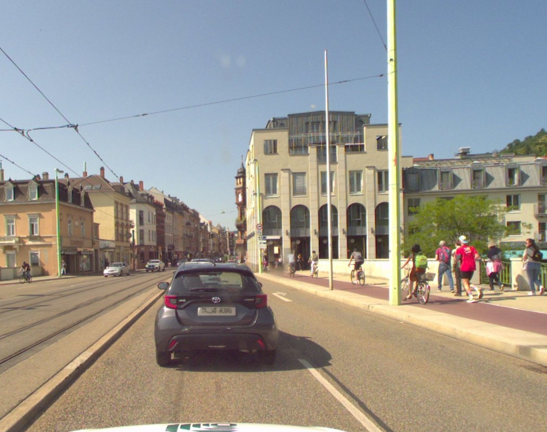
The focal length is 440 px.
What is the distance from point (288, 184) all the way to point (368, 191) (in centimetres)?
809

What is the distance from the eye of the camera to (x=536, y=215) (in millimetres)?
48568

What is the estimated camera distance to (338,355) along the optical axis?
699 cm

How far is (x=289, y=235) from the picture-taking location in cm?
4578

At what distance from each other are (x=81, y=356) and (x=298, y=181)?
41352mm

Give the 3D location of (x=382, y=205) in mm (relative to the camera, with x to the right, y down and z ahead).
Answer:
(10494, -903, 47577)

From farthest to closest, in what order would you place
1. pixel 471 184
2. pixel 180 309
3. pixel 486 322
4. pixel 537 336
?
pixel 471 184, pixel 486 322, pixel 537 336, pixel 180 309

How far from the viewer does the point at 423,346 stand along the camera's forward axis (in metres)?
7.90

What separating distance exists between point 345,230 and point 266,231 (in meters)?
7.87

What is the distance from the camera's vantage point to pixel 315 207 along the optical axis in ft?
152

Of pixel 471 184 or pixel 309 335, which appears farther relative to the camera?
pixel 471 184

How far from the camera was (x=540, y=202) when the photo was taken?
4870cm

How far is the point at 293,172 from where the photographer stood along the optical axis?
4654 centimetres

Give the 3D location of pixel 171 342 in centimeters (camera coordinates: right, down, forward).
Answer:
(-141, 171, 570)

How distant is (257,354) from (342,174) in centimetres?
4196

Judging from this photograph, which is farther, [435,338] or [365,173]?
[365,173]

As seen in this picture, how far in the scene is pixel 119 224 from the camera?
65870mm

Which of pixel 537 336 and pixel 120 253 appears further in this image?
pixel 120 253

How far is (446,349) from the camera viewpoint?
7712mm

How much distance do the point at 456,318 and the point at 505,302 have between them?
347cm

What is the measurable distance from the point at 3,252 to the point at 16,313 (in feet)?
129

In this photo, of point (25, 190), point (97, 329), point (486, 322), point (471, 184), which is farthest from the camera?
point (471, 184)

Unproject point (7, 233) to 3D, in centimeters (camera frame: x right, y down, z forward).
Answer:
(-2959, 168, 4398)
